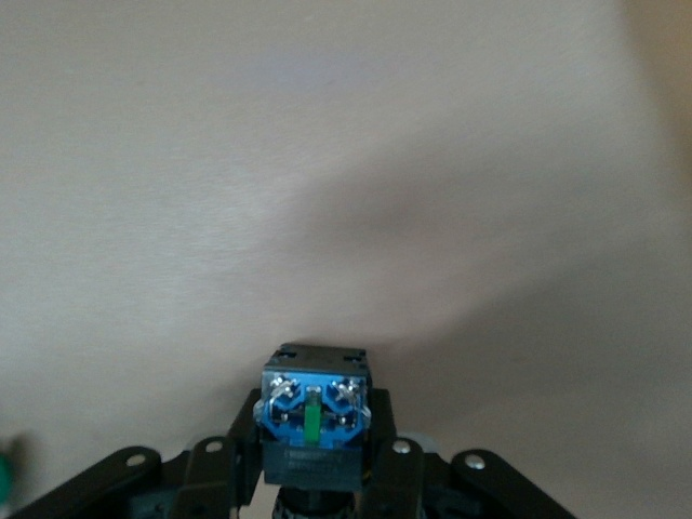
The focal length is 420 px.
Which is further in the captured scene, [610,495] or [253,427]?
[610,495]

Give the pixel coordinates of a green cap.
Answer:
(2,476)

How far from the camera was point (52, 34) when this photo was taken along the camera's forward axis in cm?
15.3

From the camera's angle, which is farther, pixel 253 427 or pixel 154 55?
pixel 154 55

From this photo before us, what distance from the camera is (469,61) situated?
0.147 metres

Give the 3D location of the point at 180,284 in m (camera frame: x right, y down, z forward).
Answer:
(-0.064, 0.009, 0.159)

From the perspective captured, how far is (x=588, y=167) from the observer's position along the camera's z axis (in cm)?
14.8

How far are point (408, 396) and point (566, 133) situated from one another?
0.368 ft

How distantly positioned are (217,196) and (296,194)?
3.0cm

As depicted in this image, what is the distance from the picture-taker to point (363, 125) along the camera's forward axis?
0.151m

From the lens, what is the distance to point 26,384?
16.6 centimetres

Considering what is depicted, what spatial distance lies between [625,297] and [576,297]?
0.018 m

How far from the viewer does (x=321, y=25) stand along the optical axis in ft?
0.486

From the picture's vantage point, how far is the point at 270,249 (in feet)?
0.514

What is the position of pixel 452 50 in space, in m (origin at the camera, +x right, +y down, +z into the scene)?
(0.037, -0.075, 0.147)

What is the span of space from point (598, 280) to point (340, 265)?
0.095 metres

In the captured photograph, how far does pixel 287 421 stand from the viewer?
0.129 metres
